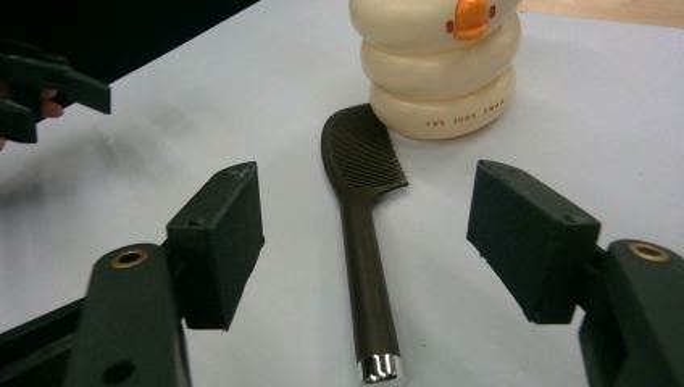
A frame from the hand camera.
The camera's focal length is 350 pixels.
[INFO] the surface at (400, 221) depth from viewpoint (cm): 20.8
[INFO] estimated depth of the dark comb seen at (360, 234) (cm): 18.9
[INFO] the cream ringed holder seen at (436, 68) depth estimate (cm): 20.3
